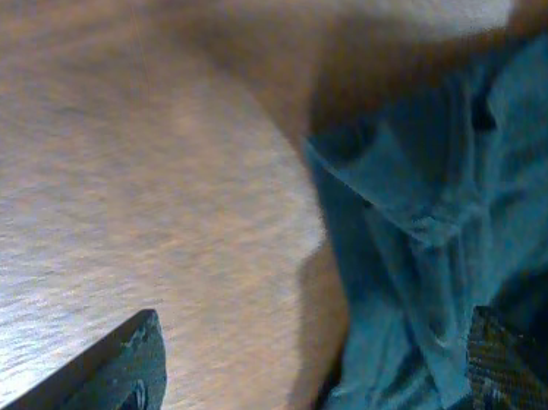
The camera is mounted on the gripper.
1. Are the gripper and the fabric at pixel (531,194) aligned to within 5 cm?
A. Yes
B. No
B.
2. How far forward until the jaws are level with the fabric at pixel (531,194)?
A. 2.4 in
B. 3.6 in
A.
